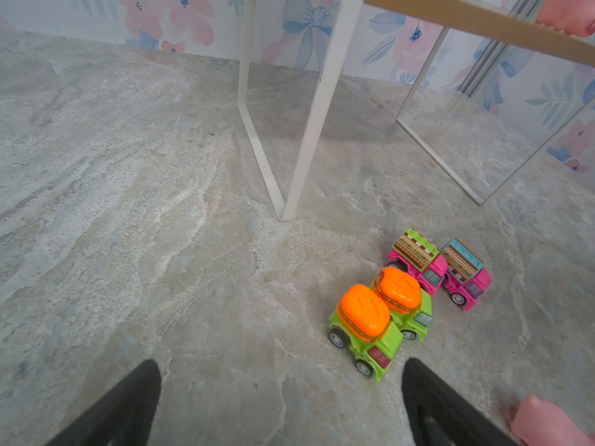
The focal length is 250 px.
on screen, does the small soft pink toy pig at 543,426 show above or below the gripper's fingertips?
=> below
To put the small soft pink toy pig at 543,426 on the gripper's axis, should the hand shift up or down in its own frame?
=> down
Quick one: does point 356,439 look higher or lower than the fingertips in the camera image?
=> lower
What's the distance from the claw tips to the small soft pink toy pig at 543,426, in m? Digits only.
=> 0.180
